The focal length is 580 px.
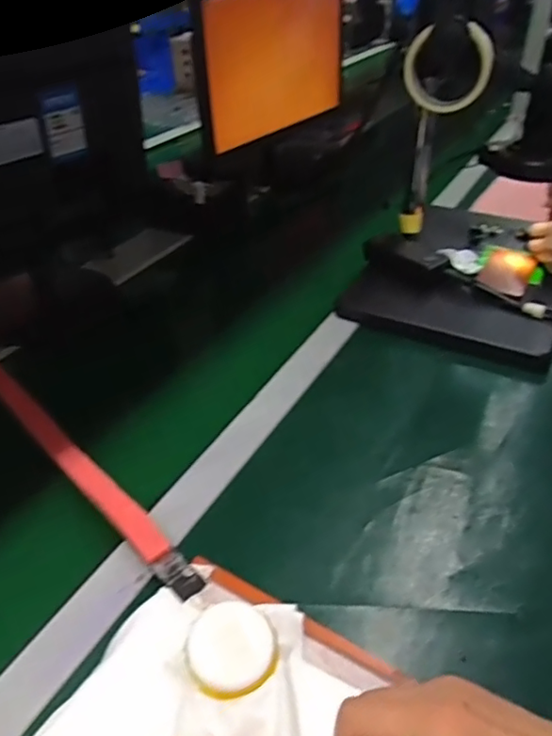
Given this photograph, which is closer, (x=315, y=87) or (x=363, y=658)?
(x=363, y=658)

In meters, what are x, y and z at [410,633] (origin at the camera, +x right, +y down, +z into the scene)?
(0.095, 0.188, 0.408)

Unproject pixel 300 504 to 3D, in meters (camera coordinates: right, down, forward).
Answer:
(0.022, 0.120, 0.505)

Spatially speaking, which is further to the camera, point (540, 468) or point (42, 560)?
point (540, 468)

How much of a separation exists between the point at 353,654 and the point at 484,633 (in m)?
0.096

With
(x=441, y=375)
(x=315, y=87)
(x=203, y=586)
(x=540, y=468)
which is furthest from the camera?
(x=315, y=87)

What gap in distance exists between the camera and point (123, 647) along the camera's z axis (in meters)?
0.391

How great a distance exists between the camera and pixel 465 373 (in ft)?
2.115

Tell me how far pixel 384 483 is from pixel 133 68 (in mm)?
558

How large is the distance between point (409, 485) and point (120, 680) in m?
0.275

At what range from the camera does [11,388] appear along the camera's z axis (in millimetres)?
602

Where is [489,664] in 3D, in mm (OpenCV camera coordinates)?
(144, 200, 388)

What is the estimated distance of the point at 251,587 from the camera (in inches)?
16.86

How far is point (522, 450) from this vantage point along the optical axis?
1.831 ft

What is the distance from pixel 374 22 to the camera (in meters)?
1.832

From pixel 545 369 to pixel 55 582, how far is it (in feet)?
1.760

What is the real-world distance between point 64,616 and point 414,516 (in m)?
0.281

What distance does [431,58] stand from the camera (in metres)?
0.639

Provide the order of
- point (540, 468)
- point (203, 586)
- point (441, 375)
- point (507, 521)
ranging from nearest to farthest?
point (203, 586) < point (507, 521) < point (540, 468) < point (441, 375)

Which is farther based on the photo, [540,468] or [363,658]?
[540,468]

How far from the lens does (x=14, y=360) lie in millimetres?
704

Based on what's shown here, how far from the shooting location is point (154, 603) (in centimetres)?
41.5

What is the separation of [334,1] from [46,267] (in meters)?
0.789
